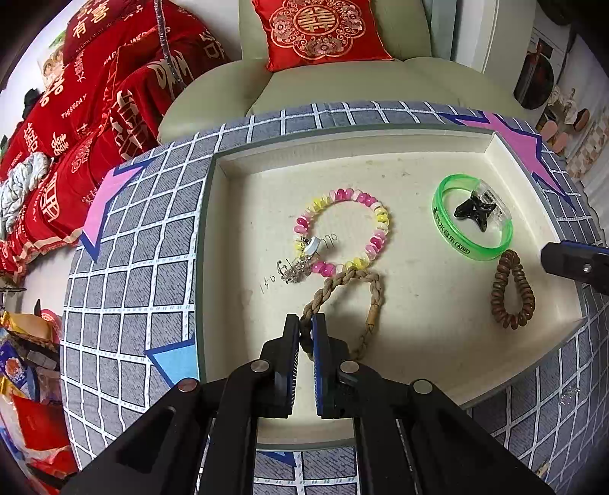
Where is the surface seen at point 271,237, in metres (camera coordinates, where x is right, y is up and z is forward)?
(-0.026, 0.017, 0.169)

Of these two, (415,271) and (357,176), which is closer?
(415,271)

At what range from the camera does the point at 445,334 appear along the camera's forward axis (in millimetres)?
128

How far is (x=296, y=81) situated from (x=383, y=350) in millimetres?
648

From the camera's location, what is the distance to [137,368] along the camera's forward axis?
0.141 meters

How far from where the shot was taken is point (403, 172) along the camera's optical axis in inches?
7.24

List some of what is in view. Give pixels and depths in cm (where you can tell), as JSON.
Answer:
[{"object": "cream tray", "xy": [400, 146], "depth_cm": 18.8}, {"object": "brown coil hair tie", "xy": [510, 289]}, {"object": "red cushion", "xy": [315, 30]}, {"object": "small silver charm", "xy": [295, 268], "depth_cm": 15.1}, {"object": "green bangle", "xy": [468, 248]}, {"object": "braided tan rope bracelet", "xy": [375, 293]}]

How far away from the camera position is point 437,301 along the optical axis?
0.137 meters

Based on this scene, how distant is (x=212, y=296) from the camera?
0.452ft

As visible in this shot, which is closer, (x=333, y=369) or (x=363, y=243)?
(x=333, y=369)

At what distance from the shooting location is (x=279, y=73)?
21.86 inches

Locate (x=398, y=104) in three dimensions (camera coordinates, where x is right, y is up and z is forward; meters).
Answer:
(0.117, 0.199, 0.236)

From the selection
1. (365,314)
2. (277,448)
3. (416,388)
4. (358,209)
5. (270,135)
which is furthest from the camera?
(270,135)

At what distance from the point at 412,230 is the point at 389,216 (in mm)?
20

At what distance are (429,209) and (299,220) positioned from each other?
0.104 metres

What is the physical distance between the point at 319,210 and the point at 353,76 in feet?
1.773

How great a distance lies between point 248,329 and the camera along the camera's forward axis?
14.4 centimetres

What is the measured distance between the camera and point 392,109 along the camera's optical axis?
233mm
